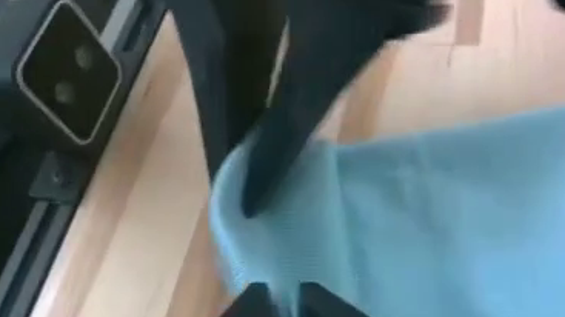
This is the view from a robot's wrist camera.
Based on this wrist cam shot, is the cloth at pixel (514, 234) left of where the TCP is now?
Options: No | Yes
No

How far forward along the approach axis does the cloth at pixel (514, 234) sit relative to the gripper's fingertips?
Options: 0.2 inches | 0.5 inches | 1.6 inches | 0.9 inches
1.6 inches

